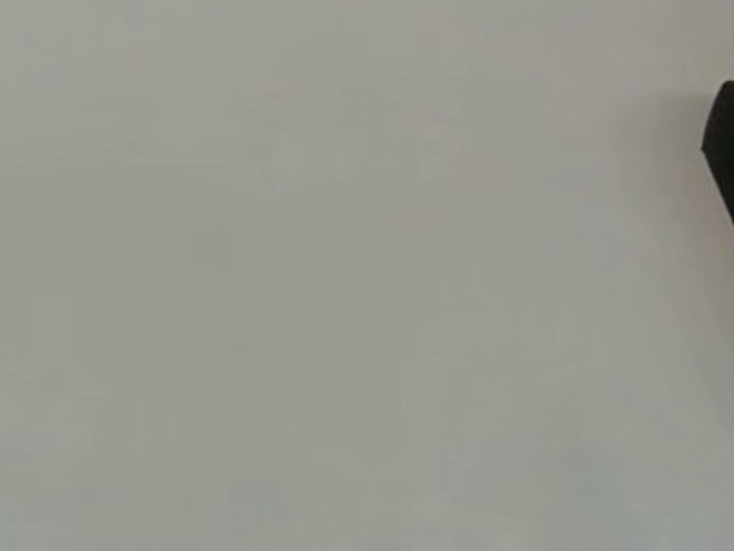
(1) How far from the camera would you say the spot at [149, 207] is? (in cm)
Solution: 41.1
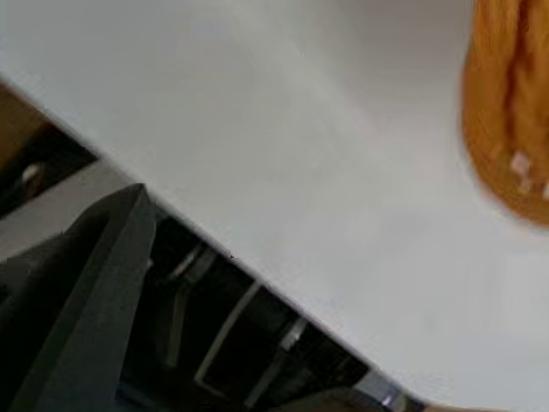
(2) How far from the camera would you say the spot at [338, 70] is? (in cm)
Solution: 22.9
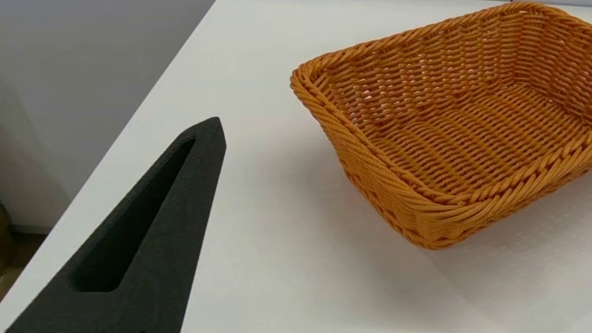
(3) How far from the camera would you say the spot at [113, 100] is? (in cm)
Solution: 94.0
